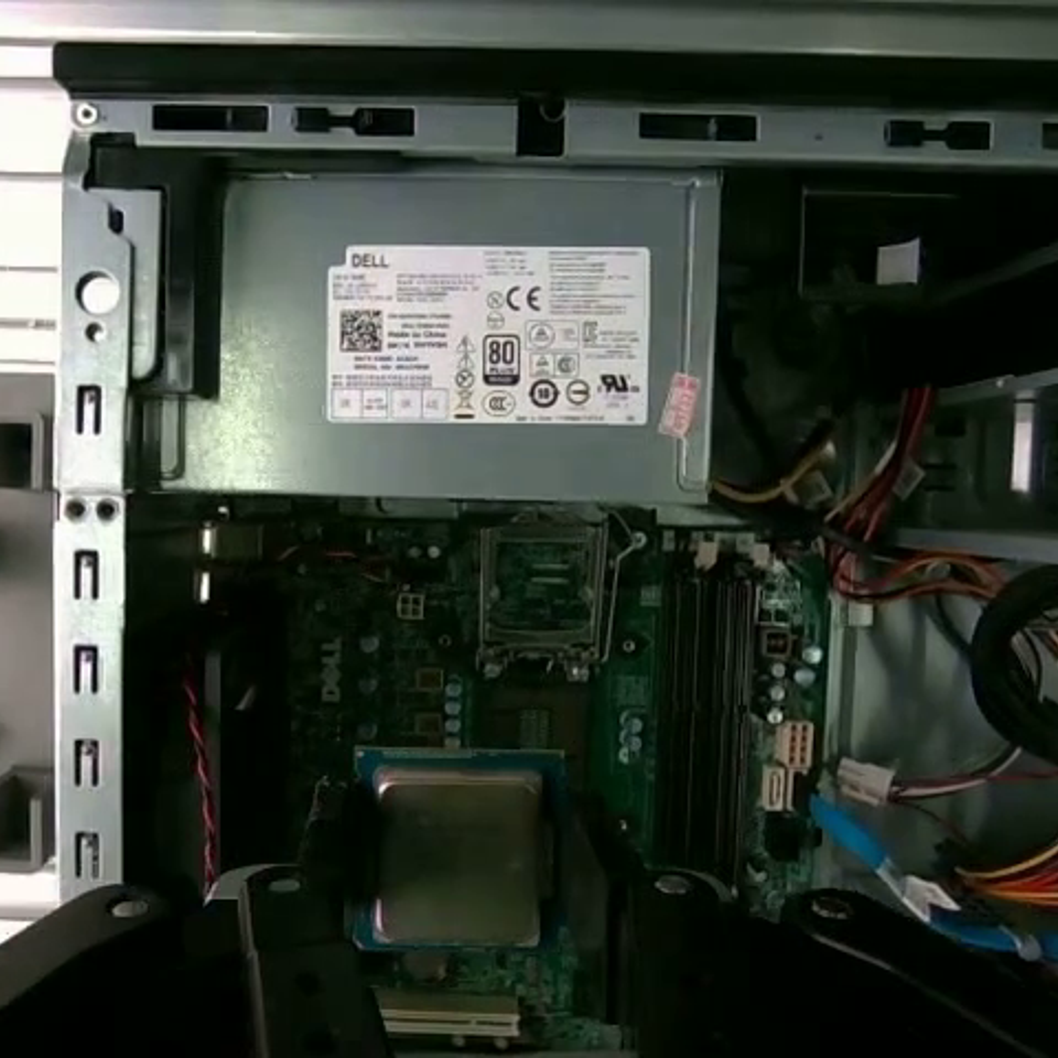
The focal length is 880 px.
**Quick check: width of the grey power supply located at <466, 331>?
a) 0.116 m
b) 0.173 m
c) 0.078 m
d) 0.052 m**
c)

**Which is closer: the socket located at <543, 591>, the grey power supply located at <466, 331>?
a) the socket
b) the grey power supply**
b)

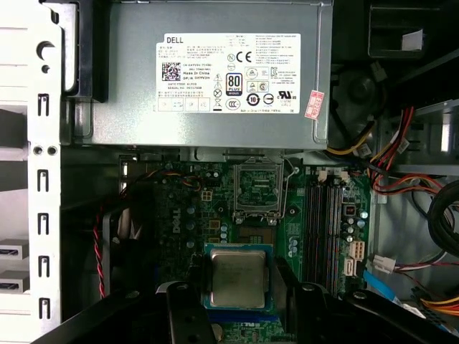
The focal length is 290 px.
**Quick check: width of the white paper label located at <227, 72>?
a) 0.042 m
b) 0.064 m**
a)

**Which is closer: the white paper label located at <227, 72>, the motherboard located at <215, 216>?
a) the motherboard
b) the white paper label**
b)

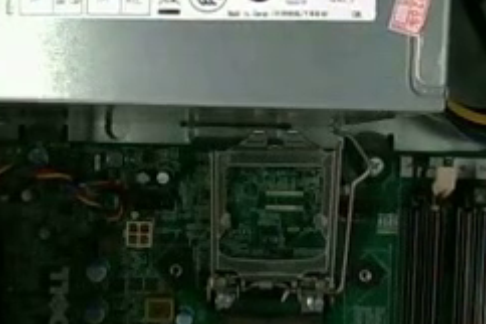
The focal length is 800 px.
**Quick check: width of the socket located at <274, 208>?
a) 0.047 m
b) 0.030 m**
a)

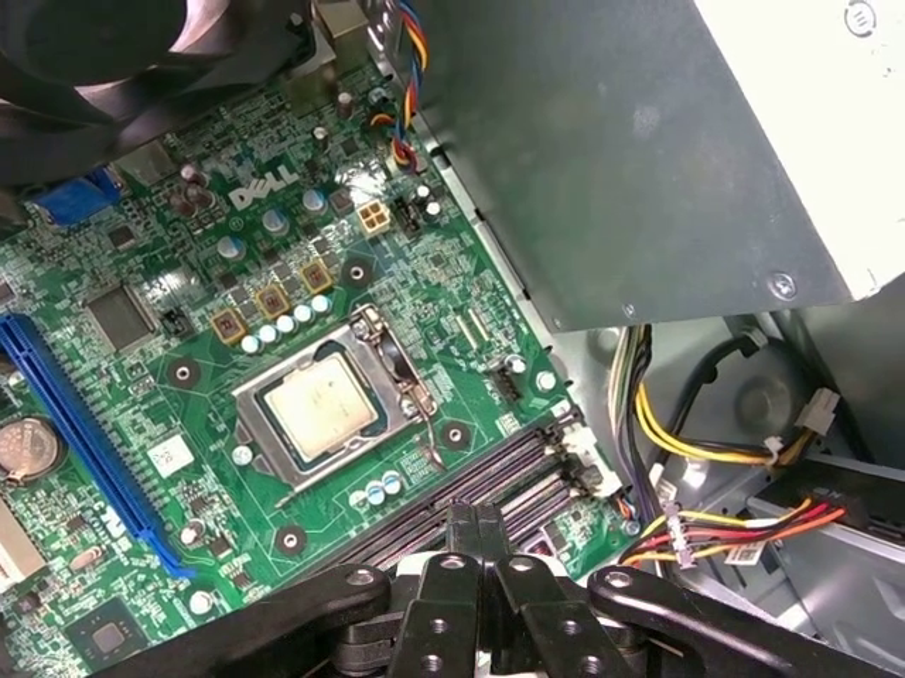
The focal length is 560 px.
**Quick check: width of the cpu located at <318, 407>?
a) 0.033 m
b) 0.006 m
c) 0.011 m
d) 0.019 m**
a)

